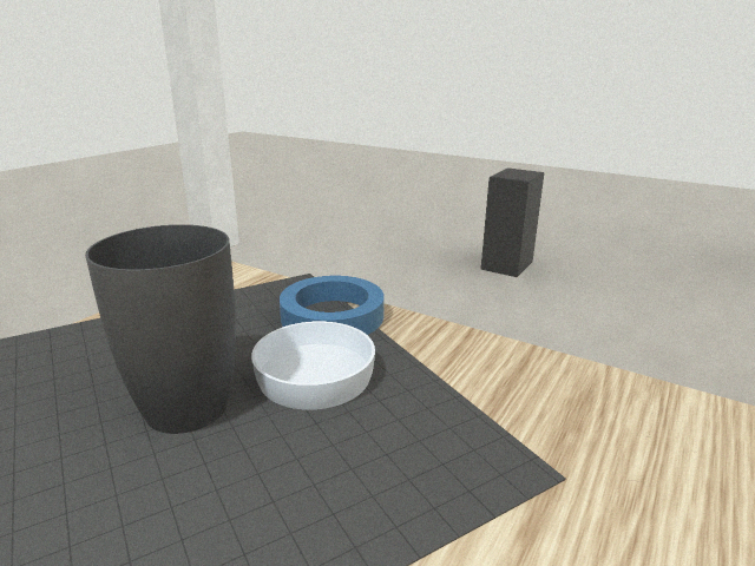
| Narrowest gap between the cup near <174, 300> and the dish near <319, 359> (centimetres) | 1.7 |
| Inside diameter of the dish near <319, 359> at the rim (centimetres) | 9.9 |
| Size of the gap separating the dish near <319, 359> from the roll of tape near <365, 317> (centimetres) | 0.6 |
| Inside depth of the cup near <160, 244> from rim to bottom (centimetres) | 13.3 |
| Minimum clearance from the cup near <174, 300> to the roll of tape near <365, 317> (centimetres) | 9.6 |
